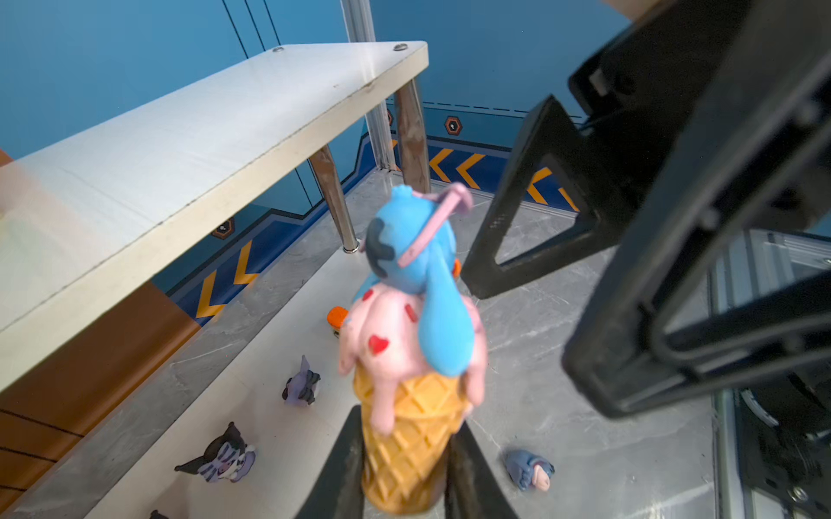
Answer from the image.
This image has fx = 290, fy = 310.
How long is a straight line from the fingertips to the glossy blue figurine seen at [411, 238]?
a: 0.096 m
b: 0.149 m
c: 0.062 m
c: 0.062 m
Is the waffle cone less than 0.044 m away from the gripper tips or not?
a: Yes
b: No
a: Yes
